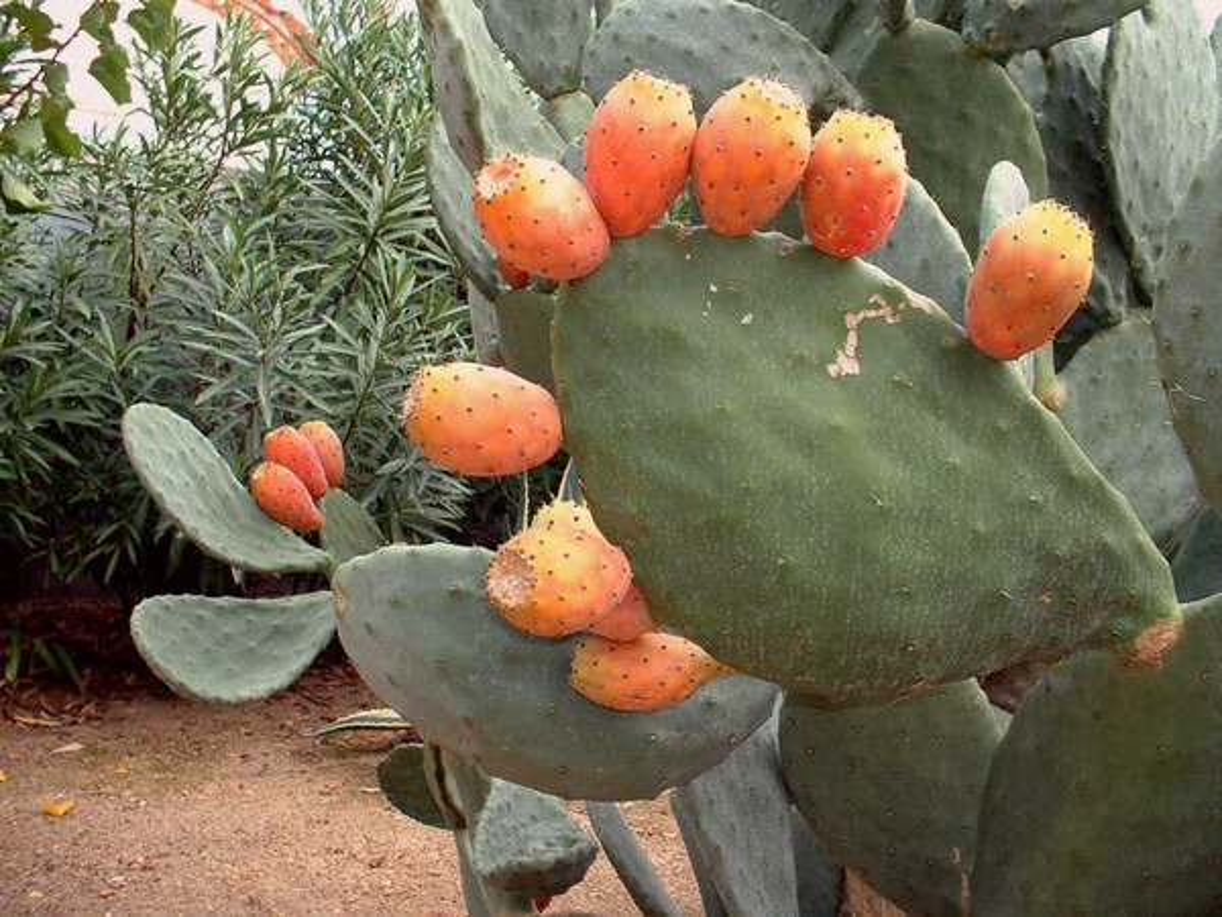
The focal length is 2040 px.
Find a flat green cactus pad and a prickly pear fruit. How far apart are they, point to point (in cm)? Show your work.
Flat green cactus pad: pixel (836, 471), depth ≈ 100.6 cm
Prickly pear fruit: pixel (638, 149), depth ≈ 96.5 cm
Difference across the image ≈ 18.1 cm
Depth difference = 100.6 − 96.5 = 4.1 cm
Distance = √(difference across the image² + depth difference²) = √(18.1² + 4.1²) = 18.6 cm
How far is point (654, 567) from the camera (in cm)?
103.1
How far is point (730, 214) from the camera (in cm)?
99.1
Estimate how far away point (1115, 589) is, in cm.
105.3
